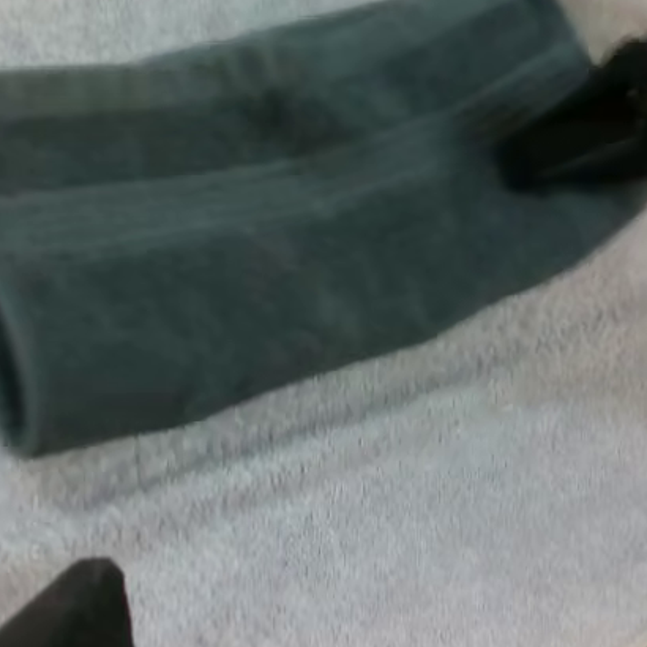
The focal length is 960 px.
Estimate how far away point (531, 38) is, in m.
0.49
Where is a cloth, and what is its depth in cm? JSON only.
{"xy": [172, 239], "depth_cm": 36.7}
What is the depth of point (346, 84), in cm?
42.9
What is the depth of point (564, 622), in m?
0.42
